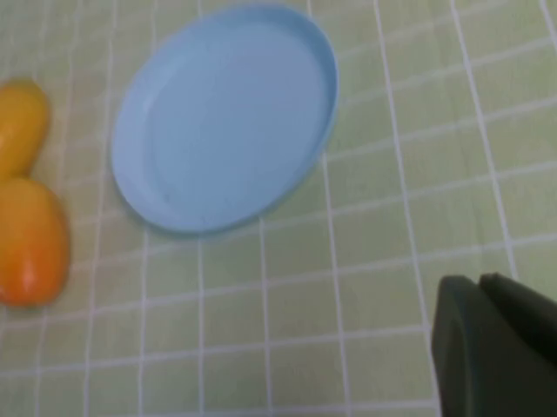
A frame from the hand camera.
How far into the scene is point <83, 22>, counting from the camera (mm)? 555 mm from the camera.
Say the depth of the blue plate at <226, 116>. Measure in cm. It's about 41.4 cm away.
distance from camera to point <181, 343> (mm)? 367 mm or so.
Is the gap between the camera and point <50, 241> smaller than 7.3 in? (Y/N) N
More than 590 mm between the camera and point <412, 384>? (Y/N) N
